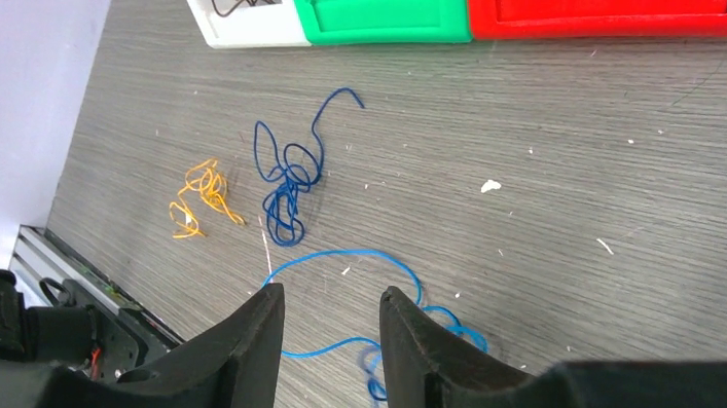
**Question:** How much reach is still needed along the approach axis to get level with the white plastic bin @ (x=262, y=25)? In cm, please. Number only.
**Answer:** 24.8

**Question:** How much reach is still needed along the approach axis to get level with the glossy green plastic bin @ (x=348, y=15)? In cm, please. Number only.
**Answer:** 20.0

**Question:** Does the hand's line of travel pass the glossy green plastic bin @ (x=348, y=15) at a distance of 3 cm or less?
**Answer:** Yes.

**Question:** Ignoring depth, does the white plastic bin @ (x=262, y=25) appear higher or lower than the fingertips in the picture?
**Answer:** Higher.

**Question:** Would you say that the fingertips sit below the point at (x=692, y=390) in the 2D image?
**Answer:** No.

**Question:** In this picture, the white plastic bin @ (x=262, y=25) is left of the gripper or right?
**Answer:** left

